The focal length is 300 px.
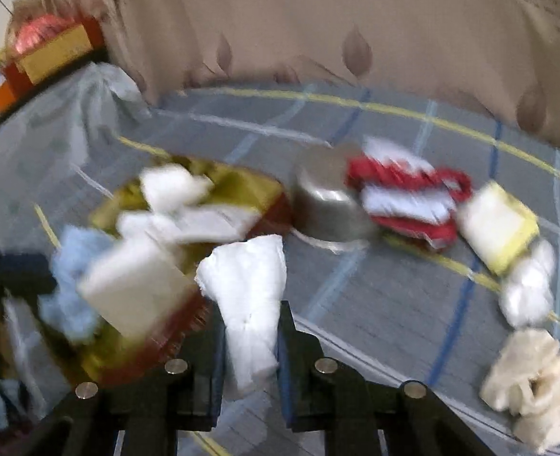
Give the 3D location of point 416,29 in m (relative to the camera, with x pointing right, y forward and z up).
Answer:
(0.201, 0.313, 0.277)

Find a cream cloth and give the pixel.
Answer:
(531, 383)

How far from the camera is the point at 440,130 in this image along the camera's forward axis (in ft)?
1.12

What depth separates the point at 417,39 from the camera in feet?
1.07

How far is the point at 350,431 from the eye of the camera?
1.99 inches

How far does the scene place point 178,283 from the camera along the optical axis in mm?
187

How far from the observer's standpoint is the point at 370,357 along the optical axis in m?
0.18

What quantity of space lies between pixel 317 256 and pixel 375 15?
361 mm

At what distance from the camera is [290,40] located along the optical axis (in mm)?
448

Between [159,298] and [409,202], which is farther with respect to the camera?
[409,202]

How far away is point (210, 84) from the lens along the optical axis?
626 mm

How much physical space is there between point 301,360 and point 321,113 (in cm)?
40.8

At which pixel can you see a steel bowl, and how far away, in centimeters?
(328, 208), 25.1 centimeters

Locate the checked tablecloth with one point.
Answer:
[395,321]

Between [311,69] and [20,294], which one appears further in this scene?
[311,69]

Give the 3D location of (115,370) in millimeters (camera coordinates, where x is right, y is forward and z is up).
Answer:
(-103, 150, -91)

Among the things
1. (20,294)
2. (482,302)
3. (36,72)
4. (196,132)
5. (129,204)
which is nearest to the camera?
(20,294)

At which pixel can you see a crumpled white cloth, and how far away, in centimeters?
(249, 292), 11.1 centimeters

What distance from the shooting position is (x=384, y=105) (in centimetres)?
39.5

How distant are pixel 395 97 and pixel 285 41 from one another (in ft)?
0.72

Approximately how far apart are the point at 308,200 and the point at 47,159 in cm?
89.8
